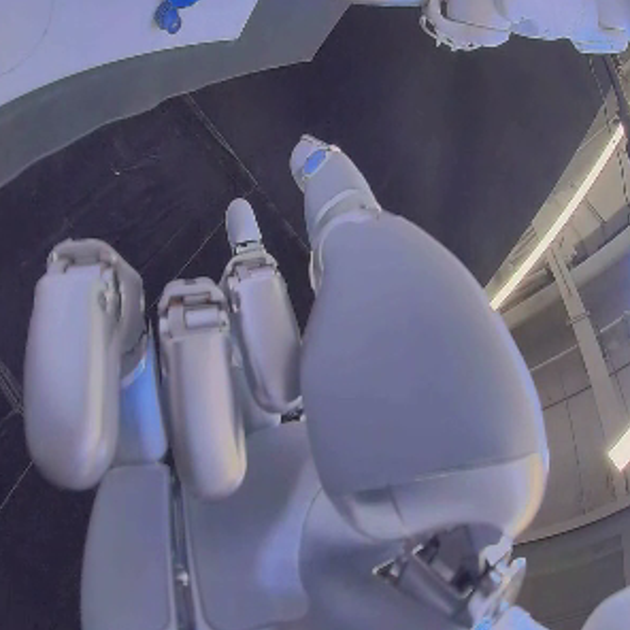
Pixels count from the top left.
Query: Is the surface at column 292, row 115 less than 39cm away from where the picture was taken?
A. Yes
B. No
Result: B.
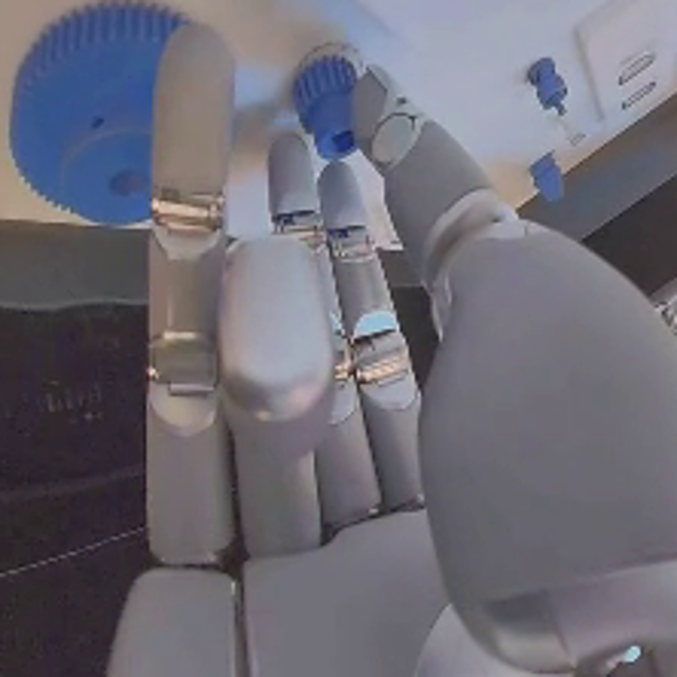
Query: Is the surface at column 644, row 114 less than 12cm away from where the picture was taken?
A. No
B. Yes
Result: A.
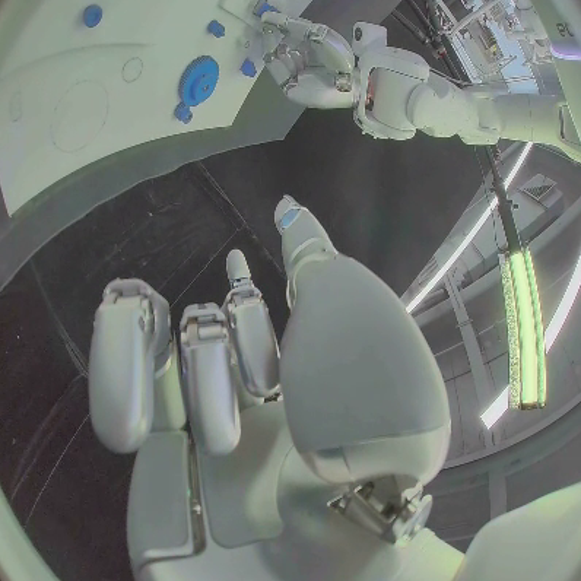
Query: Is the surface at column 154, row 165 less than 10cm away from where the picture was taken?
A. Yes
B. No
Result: B.
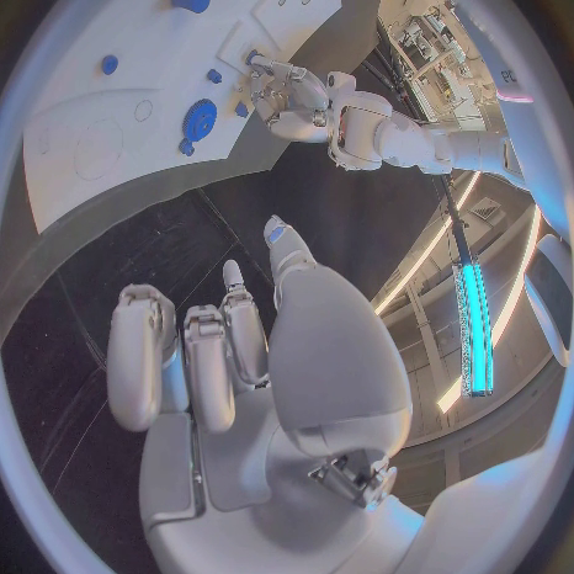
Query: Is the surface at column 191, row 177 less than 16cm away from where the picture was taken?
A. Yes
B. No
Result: B.
